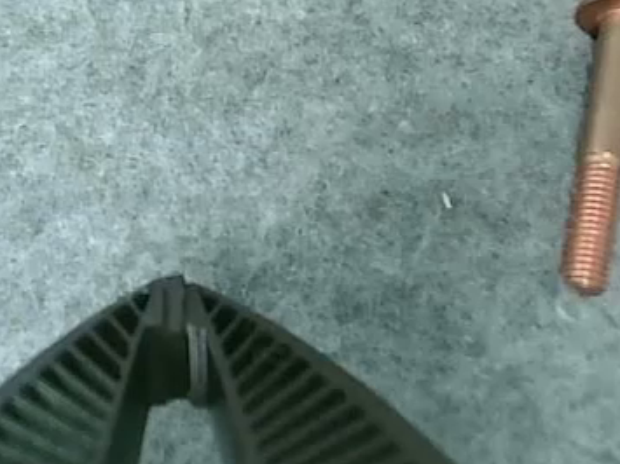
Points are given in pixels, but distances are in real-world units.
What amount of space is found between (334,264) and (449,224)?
28 millimetres

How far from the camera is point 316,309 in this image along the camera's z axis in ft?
0.56

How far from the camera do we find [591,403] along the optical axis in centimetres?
17.2

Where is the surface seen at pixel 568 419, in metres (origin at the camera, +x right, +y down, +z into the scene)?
(0.052, 0.038, 0.170)

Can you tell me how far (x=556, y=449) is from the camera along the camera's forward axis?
0.553 ft

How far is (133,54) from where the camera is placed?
18.2 centimetres

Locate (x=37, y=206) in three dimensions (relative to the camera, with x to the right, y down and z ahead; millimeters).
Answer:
(-60, -5, 169)

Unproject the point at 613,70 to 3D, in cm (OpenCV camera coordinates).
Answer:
(6.8, -3.7, 18.4)

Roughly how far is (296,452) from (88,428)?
0.99 inches

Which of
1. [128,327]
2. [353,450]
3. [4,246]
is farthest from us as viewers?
[4,246]

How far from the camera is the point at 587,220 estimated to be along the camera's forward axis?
0.577ft

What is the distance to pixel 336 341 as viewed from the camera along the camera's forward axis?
0.555ft

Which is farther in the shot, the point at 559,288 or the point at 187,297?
the point at 559,288

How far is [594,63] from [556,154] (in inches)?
0.92

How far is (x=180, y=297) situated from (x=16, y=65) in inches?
3.37

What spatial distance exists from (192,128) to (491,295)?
0.07m

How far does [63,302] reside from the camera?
6.47 inches

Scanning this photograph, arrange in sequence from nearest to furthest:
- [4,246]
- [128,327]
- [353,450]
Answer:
[353,450]
[128,327]
[4,246]

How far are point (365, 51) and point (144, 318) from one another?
99mm

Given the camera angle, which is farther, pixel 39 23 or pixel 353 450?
pixel 39 23

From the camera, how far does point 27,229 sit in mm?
168

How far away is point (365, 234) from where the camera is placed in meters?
0.18
